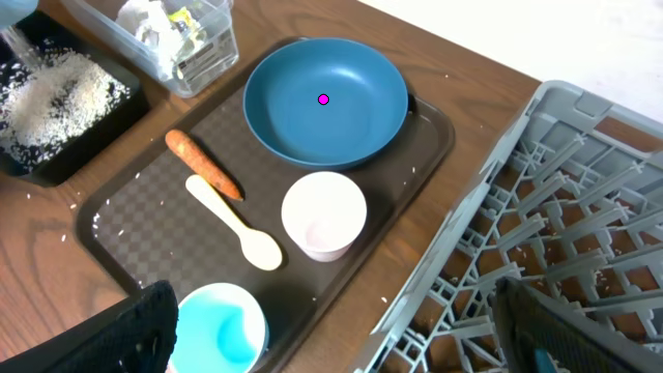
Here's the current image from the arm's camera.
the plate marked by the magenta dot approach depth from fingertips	40 centimetres
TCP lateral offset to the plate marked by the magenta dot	1 centimetre to the left
